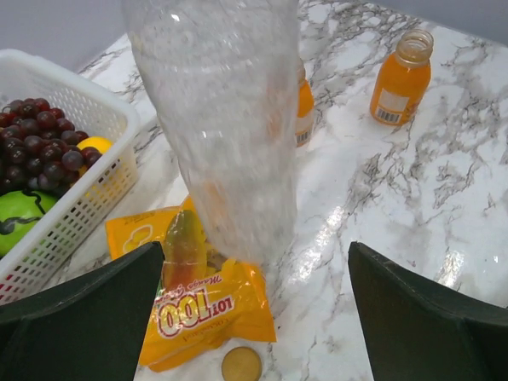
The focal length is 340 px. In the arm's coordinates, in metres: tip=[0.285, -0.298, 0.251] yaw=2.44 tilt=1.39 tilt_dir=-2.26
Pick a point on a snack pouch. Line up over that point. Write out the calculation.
Snack pouch: pixel (211, 300)
Going straight down, the gripper lands at: (274, 328)
Error right in the picture ≈ -0.056 m
Error up in the picture ≈ 0.020 m
Picture right, in the arm's axes = (cos(yaw), sin(yaw)) = (cos(2.44), sin(2.44)) = (-0.764, 0.645)
Picture up, in the arm's axes = (-sin(yaw), cos(yaw)) = (-0.645, -0.764)
Move = error right × picture right + error up × picture up = -0.056 × (-0.764, 0.645) + 0.020 × (-0.645, -0.764) = (0.030, -0.051) m
New position = tip + move = (0.285, -0.298) + (0.030, -0.051) = (0.315, -0.349) m
Length of the move = √(0.030² + (-0.051)²) = 0.059 m
Lined up to begin with (within 0.02 m)? 0.059 ≥ 0.02, so no
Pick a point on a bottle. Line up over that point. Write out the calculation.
Bottle: pixel (403, 80)
Going straight down, the gripper lands at: (274, 328)
Error right in the picture ≈ 0.162 m
Error up in the picture ≈ 0.277 m
Picture right, in the arm's axes = (cos(yaw), sin(yaw)) = (cos(2.44), sin(2.44)) = (-0.764, 0.645)
Picture up, in the arm's axes = (-sin(yaw), cos(yaw)) = (-0.645, -0.764)
Move = error right × picture right + error up × picture up = 0.162 × (-0.764, 0.645) + 0.277 × (-0.645, -0.764) = (-0.302, -0.107) m
New position = tip + move = (0.285, -0.298) + (-0.302, -0.107) = (-0.017, -0.405) m
Length of the move = √((-0.302)² + (-0.107)²) = 0.320 m
Lined up to begin with (within 0.02 m)? 0.320 ≥ 0.02, so no
